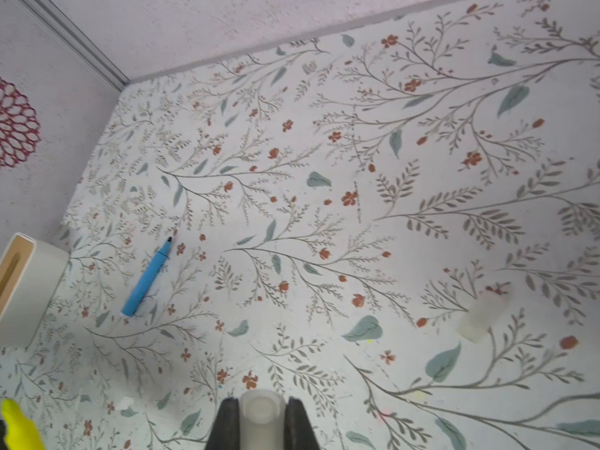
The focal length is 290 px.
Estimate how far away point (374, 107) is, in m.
0.325
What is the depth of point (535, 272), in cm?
21.0
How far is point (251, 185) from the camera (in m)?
0.380
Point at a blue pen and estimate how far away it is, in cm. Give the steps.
Location: (148, 277)
Endpoints: (125, 315), (171, 237)
Apparent size = sqrt((171 - 125)**2 + (315 - 237)**2) = 91 px
True size ~ 11.9 cm
Depth = focal length * true size / apparent size = 290 * 11.9 / 91 = 37.9 cm
